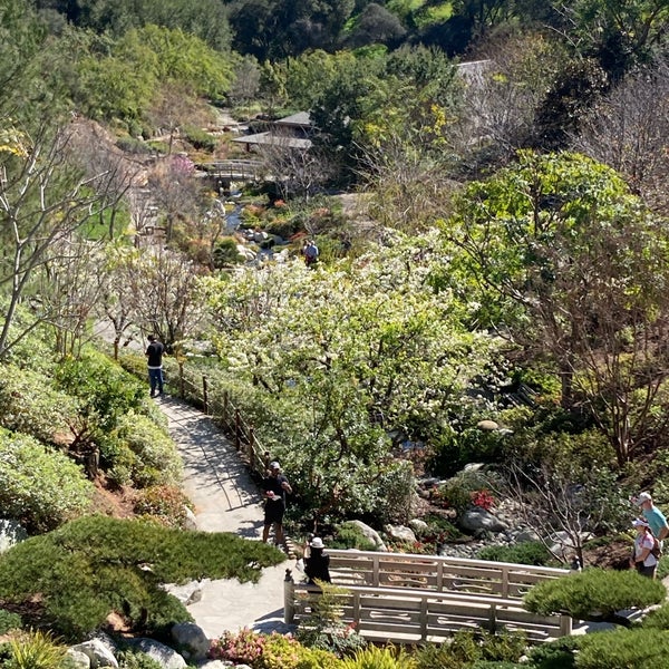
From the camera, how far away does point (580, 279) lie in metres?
19.3

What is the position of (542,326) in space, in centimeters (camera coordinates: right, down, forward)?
(454, -18, 2077)

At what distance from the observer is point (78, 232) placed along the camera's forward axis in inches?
1013

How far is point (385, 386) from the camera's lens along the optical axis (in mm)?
19359

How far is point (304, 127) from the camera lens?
56.8 metres

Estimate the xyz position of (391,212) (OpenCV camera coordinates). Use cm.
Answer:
(199, -424, 3300)

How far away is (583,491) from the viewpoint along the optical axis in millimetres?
17109

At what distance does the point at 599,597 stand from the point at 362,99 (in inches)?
1659

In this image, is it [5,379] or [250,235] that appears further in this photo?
[250,235]

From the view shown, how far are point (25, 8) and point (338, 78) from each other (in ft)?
93.2

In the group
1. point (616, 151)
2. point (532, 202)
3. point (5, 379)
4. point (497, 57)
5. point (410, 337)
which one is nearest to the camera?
point (5, 379)

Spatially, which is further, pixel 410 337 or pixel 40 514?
pixel 410 337

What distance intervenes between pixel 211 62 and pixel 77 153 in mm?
43870

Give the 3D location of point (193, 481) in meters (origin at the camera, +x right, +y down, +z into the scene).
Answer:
(-2.72, 2.82, 18.31)

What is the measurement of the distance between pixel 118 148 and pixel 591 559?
40862 mm

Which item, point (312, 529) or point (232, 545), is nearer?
point (232, 545)

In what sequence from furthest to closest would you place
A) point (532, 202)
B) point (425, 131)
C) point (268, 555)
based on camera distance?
1. point (425, 131)
2. point (532, 202)
3. point (268, 555)

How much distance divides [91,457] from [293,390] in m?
4.39

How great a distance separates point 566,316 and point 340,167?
32.5m

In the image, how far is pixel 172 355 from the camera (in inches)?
1055

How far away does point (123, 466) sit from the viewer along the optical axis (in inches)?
661

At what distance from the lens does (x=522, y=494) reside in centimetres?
1770

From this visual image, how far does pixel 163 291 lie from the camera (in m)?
26.4
